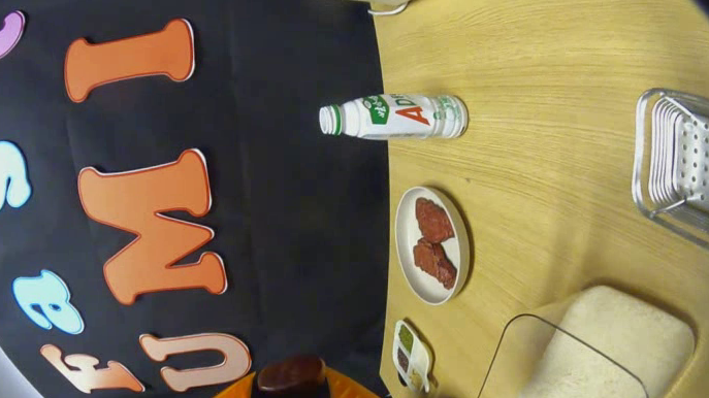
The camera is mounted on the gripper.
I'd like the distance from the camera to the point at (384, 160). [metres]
About 0.77m from the camera.
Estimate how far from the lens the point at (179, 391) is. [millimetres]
789mm, roughly.
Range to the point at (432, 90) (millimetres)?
Somewhere near 485mm.
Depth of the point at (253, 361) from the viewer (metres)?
I'd say 0.85m.
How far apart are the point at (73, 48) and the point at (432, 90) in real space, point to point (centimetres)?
About 75cm, straight-line.
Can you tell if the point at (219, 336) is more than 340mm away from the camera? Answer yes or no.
yes
